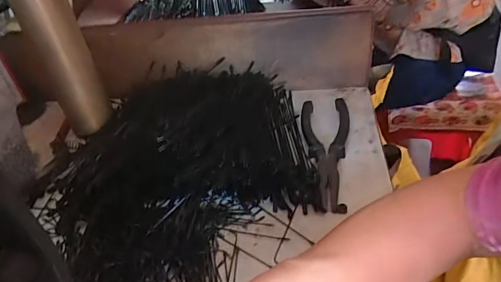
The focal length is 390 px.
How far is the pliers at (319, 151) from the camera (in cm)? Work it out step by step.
Edges: (335, 99), (335, 213)
Real span parallel to the image plane ≈ 13.4 cm
Span in the image = 213 - 99 = 114 px
Distance from the camera = focal length * real span / span in the image = 390 * 13.4 / 114 = 45.8 cm
